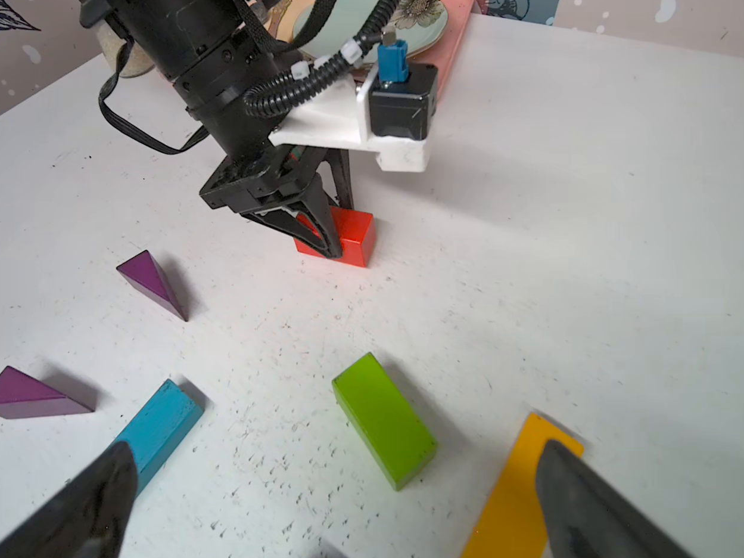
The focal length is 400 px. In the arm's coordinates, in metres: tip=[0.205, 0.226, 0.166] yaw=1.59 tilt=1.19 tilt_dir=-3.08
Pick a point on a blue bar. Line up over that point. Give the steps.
Blue bar: pixel (160, 430)
Where the gripper would land: (368, 544)
Error right in the image ≈ -0.125 m
Error up in the image ≈ 0.052 m
Image right, in the arm's axes = (cos(yaw), sin(yaw)) = (cos(1.59), sin(1.59)) = (-0.019, 1.000)
Image up, in the arm's axes = (-sin(yaw), cos(yaw)) = (-1.000, -0.019)
Move = error right × image right + error up × image up = -0.125 × (-0.019, 1.000) + 0.052 × (-1.000, -0.019) = (-0.050, -0.126) m
New position = tip + move = (0.205, 0.226) + (-0.050, -0.126) = (0.155, 0.100) m
Length of the move = √((-0.050)² + (-0.126)²) = 0.136 m
Already lined up (within 0.02 m)? 0.136 ≥ 0.02, so no
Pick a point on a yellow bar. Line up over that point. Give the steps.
Yellow bar: pixel (510, 504)
Where the gripper would land: (368, 544)
Error right in the image ≈ 0.073 m
Error up in the image ≈ 0.014 m
Image right, in the arm's axes = (cos(yaw), sin(yaw)) = (cos(1.59), sin(1.59)) = (-0.019, 1.000)
Image up, in the arm's axes = (-sin(yaw), cos(yaw)) = (-1.000, -0.019)
Move = error right × image right + error up × image up = 0.073 × (-0.019, 1.000) + 0.014 × (-1.000, -0.019) = (-0.015, 0.073) m
New position = tip + move = (0.205, 0.226) + (-0.015, 0.073) = (0.190, 0.299) m
Length of the move = √((-0.015)² + 0.073²) = 0.075 m
Already lined up (within 0.02 m)? 0.075 ≥ 0.02, so no
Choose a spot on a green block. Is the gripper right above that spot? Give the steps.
Green block: pixel (384, 417)
Where the gripper would land: (368, 544)
Error right in the image ≈ 0.012 m
Error up in the image ≈ 0.052 m
Image right, in the arm's axes = (cos(yaw), sin(yaw)) = (cos(1.59), sin(1.59)) = (-0.019, 1.000)
Image up, in the arm's axes = (-sin(yaw), cos(yaw)) = (-1.000, -0.019)
Move = error right × image right + error up × image up = 0.012 × (-0.019, 1.000) + 0.052 × (-1.000, -0.019) = (-0.052, 0.011) m
New position = tip + move = (0.205, 0.226) + (-0.052, 0.011) = (0.153, 0.237) m
Length of the move = √((-0.052)² + 0.011²) = 0.053 m
Lined up (within 0.02 m)? 0.053 ≥ 0.02, so no
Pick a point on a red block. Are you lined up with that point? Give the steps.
Red block: pixel (354, 238)
Where the gripper would land: (368, 544)
Error right in the image ≈ -0.001 m
Error up in the image ≈ 0.165 m
Image right, in the arm's axes = (cos(yaw), sin(yaw)) = (cos(1.59), sin(1.59)) = (-0.019, 1.000)
Image up, in the arm's axes = (-sin(yaw), cos(yaw)) = (-1.000, -0.019)
Move = error right × image right + error up × image up = -0.001 × (-0.019, 1.000) + 0.165 × (-1.000, -0.019) = (-0.165, -0.004) m
New position = tip + move = (0.205, 0.226) + (-0.165, -0.004) = (0.040, 0.222) m
Length of the move = √((-0.165)² + (-0.004)²) = 0.165 m
Lined up (within 0.02 m)? 0.165 ≥ 0.02, so no
